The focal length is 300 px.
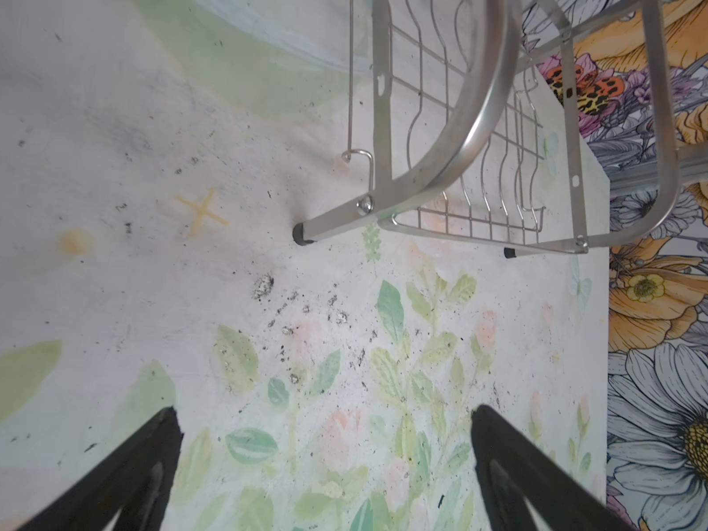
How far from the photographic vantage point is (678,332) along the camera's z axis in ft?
2.14

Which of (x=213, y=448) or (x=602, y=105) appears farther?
(x=602, y=105)

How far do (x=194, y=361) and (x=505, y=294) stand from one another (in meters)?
0.37

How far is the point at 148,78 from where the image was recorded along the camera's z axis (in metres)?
0.16

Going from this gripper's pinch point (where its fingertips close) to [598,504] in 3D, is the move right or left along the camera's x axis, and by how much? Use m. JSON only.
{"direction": "right", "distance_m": 0.058}

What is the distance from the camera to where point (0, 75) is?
0.12 m

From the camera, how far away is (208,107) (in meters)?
0.18

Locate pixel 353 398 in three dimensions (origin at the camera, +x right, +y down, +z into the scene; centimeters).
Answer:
(-0.2, 9.8, 24.2)

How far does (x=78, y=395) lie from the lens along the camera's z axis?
13.6 cm

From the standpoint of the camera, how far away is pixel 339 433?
233mm

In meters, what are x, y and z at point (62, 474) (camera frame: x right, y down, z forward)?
(-0.138, 0.092, 0.132)

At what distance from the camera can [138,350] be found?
0.15 metres

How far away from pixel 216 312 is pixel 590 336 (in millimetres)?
661

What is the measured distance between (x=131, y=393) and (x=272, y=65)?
8.52 inches

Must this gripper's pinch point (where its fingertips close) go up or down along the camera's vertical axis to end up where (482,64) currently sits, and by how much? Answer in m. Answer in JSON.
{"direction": "up", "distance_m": 0.111}

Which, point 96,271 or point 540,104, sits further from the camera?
point 540,104

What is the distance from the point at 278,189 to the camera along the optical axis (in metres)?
0.21

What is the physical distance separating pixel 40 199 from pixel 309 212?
5.89 inches

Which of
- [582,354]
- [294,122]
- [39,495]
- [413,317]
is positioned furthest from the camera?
[582,354]

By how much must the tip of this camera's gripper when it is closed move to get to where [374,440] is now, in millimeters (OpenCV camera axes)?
(25, 87, 159)

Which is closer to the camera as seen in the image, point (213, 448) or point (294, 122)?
point (213, 448)

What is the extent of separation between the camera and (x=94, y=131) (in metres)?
0.14

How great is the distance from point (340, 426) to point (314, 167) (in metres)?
0.19

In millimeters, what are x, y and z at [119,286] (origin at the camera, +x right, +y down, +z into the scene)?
(-125, 10, 147)

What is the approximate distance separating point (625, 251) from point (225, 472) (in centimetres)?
91.6

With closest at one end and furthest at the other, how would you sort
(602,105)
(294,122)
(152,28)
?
(152,28)
(294,122)
(602,105)

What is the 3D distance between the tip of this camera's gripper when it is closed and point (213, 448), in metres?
0.12
